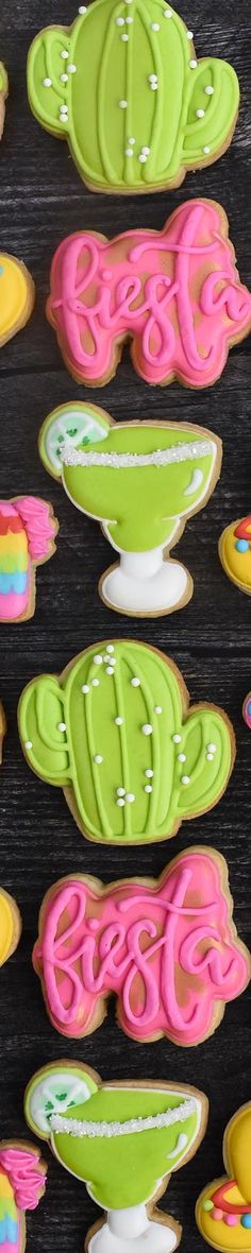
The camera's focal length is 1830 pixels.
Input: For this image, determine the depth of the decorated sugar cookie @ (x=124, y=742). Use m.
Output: 0.803 metres
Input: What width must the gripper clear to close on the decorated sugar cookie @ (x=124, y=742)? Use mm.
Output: 96 millimetres
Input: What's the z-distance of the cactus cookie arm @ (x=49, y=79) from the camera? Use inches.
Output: 31.3 inches
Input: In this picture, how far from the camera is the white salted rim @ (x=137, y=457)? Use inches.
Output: 31.4 inches
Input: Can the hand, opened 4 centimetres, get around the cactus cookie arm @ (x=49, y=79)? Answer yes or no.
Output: Yes
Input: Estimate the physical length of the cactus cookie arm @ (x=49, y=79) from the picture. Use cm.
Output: 4.7 centimetres
